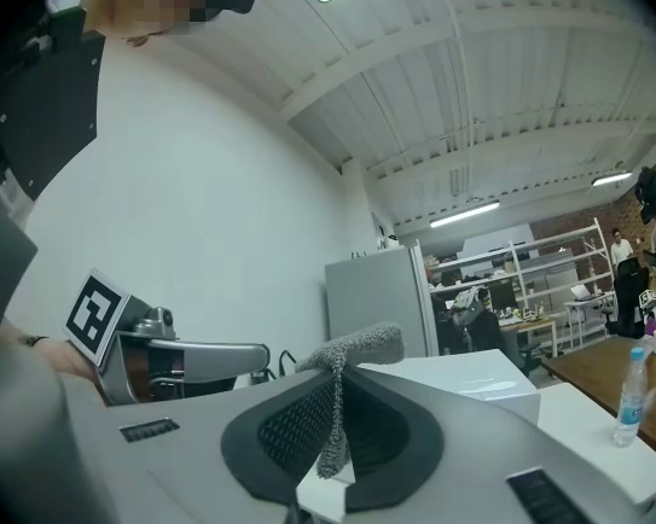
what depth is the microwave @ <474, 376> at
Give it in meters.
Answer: about 0.317 meters
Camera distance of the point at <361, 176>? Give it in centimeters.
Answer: about 207.3 centimeters
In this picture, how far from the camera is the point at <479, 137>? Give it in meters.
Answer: about 1.690 meters
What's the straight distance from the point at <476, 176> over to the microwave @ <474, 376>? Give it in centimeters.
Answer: about 348.0 centimeters
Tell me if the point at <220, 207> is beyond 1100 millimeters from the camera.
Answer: no
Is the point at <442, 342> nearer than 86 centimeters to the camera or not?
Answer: no
